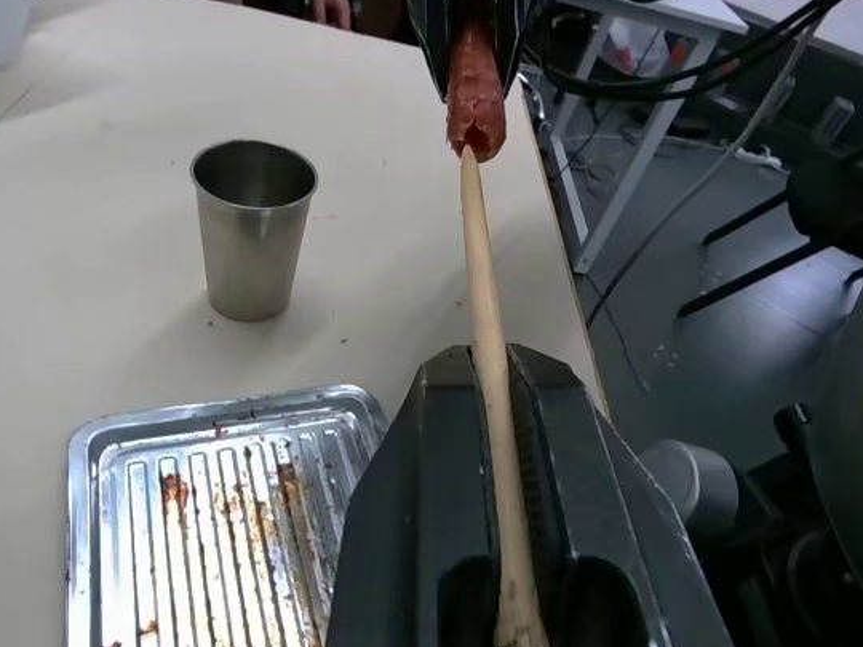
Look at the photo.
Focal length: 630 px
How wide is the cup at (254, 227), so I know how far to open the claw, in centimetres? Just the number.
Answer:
5.1
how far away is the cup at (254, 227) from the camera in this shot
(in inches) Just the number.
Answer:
12.0
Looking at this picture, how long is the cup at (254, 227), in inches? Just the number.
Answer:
3.8
